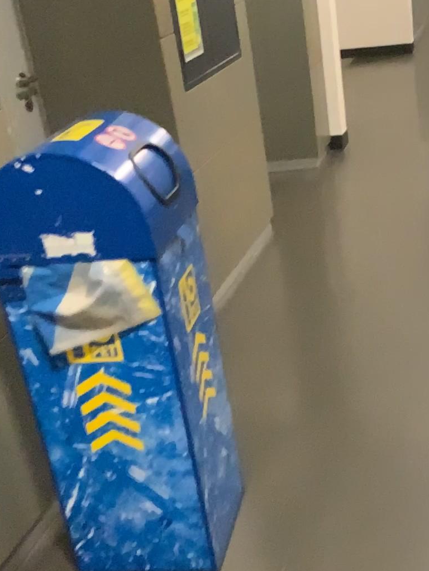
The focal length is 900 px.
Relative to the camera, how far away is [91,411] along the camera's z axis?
208 centimetres

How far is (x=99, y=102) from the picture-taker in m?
3.45

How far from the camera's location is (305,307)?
3536mm

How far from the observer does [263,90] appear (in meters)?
5.08

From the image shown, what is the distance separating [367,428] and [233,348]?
769 mm

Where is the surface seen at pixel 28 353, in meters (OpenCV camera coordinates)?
(-0.42, 0.15, 2.07)

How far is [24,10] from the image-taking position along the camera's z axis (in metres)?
3.36

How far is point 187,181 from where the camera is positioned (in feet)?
6.74

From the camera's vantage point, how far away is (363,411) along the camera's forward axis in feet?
9.00

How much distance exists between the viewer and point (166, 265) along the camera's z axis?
6.42ft

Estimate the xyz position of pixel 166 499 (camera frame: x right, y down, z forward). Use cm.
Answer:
(-11, 51, 213)

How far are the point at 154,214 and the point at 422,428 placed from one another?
3.74 ft

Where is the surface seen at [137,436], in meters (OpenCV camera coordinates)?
(-0.18, 0.35, 2.08)

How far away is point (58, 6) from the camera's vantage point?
334cm
